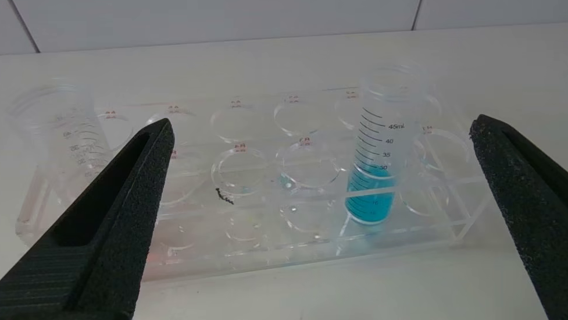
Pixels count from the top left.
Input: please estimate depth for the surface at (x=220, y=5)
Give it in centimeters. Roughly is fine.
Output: roughly 37 cm
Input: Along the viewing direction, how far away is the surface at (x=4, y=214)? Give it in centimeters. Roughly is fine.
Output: roughly 27 cm
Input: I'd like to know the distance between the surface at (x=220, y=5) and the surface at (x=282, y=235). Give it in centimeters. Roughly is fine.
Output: roughly 24 cm
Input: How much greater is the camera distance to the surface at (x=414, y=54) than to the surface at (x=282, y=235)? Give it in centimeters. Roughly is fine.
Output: roughly 14 cm
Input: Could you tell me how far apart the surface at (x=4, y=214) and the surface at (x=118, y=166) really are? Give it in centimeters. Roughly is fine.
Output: roughly 24 cm
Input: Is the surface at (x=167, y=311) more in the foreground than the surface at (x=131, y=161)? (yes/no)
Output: no
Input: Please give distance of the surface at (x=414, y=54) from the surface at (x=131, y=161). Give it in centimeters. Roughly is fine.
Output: roughly 37 cm
